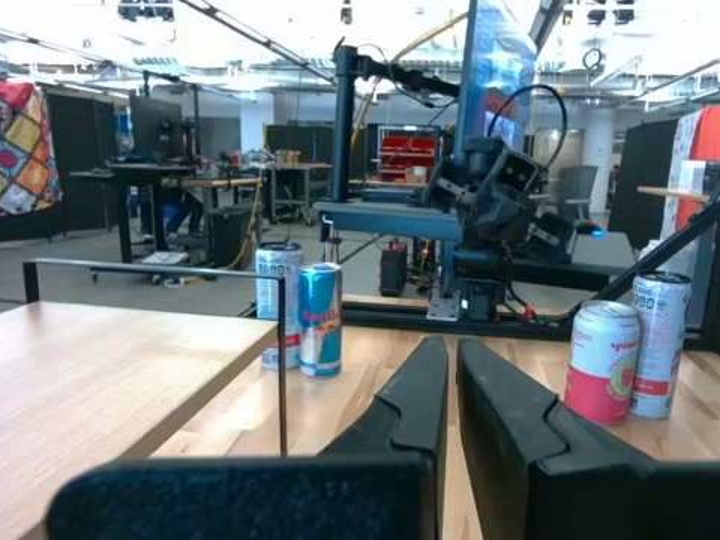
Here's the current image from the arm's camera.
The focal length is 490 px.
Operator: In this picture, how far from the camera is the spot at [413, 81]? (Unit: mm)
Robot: 1283
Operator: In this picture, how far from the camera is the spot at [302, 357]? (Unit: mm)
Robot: 615
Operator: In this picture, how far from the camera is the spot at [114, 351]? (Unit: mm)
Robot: 302
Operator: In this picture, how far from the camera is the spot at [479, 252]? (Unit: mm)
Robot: 730
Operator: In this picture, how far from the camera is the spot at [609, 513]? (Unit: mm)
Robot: 40
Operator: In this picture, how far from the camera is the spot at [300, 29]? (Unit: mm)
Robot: 4854
